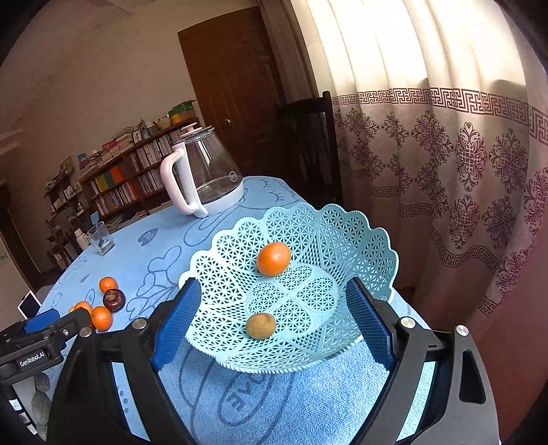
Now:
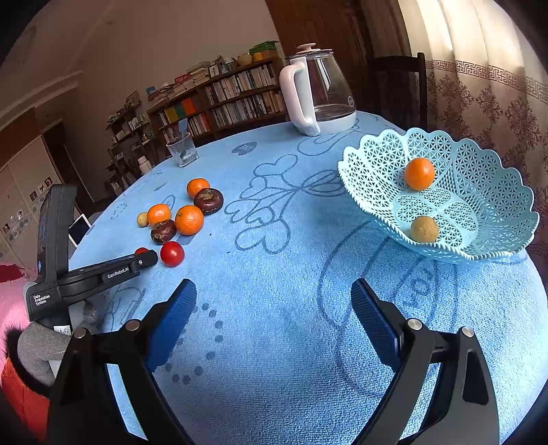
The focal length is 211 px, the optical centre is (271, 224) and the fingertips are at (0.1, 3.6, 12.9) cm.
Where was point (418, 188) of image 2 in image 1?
[273, 273]
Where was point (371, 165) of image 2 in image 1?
[225, 260]
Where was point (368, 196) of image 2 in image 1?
[217, 295]
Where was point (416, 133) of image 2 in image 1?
[275, 212]
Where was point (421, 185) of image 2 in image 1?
[275, 270]
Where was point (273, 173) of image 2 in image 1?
[161, 269]
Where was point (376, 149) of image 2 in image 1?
[231, 242]
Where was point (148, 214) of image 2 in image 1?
[75, 309]
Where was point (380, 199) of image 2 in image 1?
[232, 293]
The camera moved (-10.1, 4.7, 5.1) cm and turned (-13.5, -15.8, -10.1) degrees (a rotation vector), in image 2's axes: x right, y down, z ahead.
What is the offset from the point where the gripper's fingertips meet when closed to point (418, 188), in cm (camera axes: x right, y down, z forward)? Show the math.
In image 1: (273, 273)
Lens distortion: too large to triangulate
Depth ≈ 18.8 cm
Right of the camera ≈ 16.1 cm
Down from the camera ≈ -3.9 cm
From the fingertips = (right, down, depth) - fingertips = (16.1, -3.9, 18.8) - (0.1, 3.6, 12.9) = (16.0, -7.5, 5.9) cm
Would the fingertips close on that exact spot? no
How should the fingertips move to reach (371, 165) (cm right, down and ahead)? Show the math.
In image 1: (225, 260)
Lens distortion: too large to triangulate
Depth ≈ 21.7 cm
Right of the camera ≈ 11.5 cm
Down from the camera ≈ -6.7 cm
From the fingertips = (right, down, depth) - fingertips = (11.5, -6.7, 21.7) - (0.1, 3.6, 12.9) = (11.4, -10.3, 8.8) cm
Would the fingertips close on that exact spot? no
